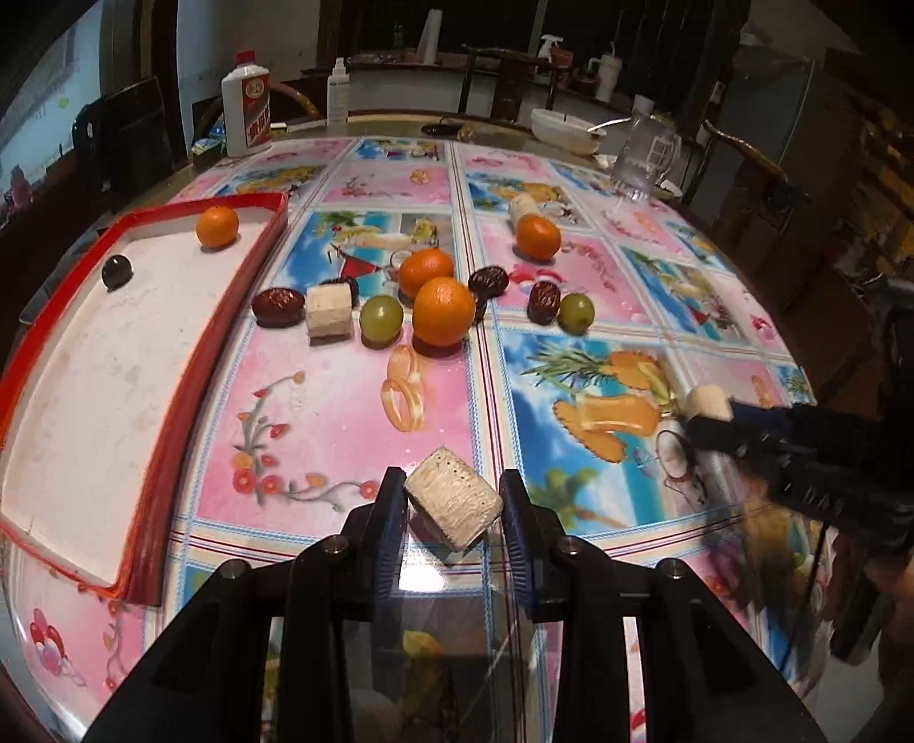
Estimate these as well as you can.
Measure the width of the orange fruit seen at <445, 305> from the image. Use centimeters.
3.1

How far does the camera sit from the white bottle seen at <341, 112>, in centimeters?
53.8

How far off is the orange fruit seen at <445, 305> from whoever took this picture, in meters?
0.169

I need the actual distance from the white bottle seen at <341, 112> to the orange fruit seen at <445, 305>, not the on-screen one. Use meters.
0.681

